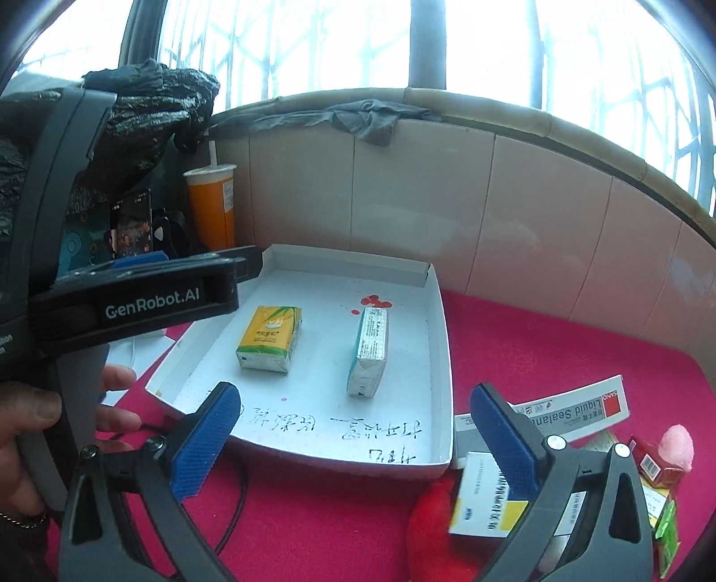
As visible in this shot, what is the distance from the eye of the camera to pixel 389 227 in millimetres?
404

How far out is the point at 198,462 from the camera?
0.067 meters

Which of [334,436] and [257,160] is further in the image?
[257,160]

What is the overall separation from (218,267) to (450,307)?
1.150 feet

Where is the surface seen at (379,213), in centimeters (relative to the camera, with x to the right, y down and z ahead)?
(3.7, -13.6, 39.8)

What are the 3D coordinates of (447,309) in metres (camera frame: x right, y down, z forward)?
(0.132, 0.008, 0.376)

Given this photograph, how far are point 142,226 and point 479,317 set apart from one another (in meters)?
0.485

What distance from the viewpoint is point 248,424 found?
210mm

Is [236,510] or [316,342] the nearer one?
[236,510]

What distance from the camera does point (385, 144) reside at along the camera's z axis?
32.7 centimetres

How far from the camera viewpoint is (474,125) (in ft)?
1.007

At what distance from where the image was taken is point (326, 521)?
0.489 feet

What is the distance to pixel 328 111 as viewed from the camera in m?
0.344

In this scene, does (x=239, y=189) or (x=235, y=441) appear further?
(x=239, y=189)

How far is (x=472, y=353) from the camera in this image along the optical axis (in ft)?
0.992

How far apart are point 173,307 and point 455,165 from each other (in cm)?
36.9

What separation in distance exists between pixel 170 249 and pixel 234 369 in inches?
8.13
